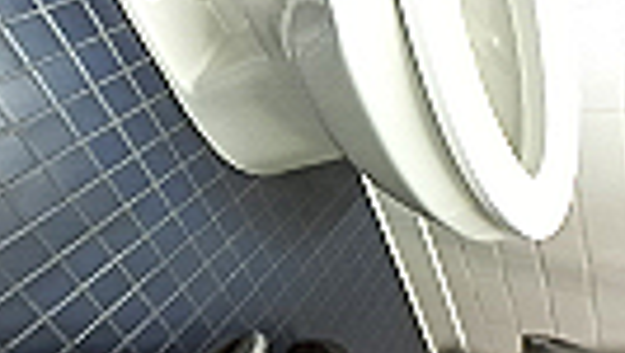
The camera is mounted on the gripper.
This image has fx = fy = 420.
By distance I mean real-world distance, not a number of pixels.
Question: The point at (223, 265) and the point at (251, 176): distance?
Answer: 15.2 cm.

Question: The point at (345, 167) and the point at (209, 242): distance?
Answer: 35.1 cm.

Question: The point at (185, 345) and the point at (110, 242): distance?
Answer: 19.4 cm.

